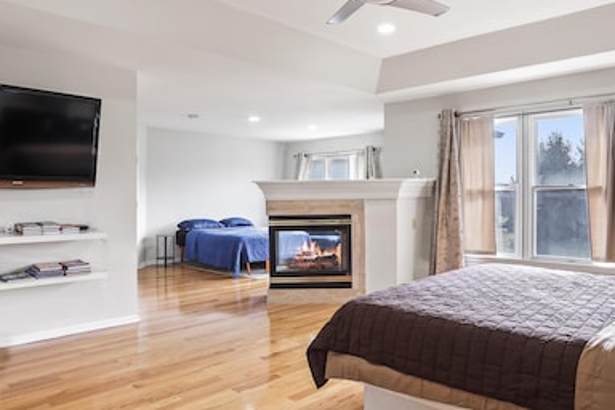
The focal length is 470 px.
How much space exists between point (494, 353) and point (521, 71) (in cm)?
332

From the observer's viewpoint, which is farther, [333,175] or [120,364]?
[333,175]

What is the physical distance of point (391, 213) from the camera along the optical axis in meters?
5.24

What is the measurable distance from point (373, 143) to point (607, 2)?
16.3 ft

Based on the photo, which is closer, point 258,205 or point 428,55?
point 428,55

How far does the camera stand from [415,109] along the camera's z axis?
5.65 metres

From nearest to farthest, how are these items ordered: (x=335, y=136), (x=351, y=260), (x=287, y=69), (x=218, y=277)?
1. (x=287, y=69)
2. (x=351, y=260)
3. (x=218, y=277)
4. (x=335, y=136)

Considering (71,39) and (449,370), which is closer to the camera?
(449,370)

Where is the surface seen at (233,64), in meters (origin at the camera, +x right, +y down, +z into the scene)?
(-0.67, -1.26, 4.20)

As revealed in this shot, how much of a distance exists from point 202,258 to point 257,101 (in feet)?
9.02

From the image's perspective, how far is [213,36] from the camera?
3690 mm

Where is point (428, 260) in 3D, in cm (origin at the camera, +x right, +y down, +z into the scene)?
(143, 65, 558)

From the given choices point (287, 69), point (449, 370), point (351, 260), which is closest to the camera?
point (449, 370)

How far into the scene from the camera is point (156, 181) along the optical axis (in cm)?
796

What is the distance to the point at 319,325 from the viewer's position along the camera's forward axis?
14.3 feet

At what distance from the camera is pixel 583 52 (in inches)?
152

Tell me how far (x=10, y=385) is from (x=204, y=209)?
577cm

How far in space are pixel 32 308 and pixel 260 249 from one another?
353cm

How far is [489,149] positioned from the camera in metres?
5.09

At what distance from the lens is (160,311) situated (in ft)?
15.8

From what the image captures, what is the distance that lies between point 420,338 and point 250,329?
2.39 m

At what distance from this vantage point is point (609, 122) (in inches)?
168

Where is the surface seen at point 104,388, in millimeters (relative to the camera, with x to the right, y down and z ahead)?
(-1252, 1132, 2937)
